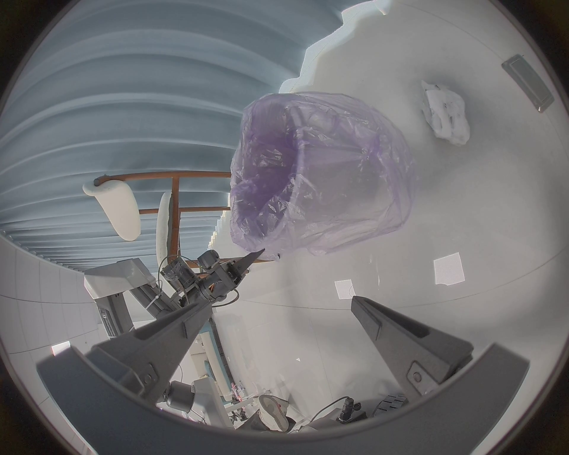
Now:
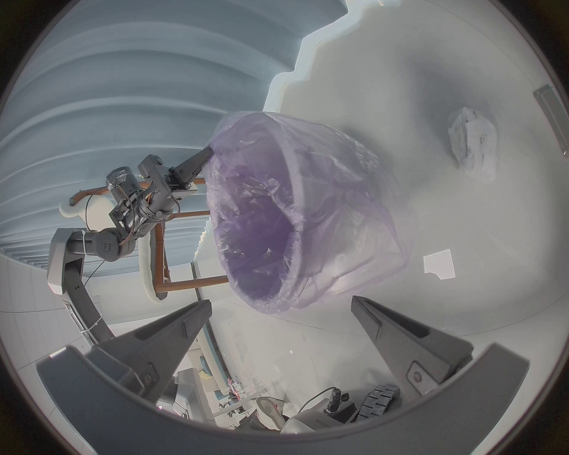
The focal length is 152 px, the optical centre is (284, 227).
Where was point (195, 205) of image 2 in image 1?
[209, 202]
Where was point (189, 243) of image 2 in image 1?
[200, 244]
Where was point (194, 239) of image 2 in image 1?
[206, 239]
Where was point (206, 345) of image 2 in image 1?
[211, 350]
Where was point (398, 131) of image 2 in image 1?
[386, 117]
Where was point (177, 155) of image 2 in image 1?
[197, 152]
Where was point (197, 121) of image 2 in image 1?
[216, 122]
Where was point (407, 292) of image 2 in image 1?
[409, 254]
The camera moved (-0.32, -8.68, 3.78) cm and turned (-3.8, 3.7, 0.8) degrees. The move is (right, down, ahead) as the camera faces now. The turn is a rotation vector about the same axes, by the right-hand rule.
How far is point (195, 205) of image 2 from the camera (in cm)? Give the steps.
Match in image 1: (209, 202)
Lens distortion: too large to triangulate
Depth ~ 88.2 cm
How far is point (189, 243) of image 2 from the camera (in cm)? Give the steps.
Match in image 1: (200, 244)
Lens distortion: too large to triangulate
Depth ~ 183.4 cm
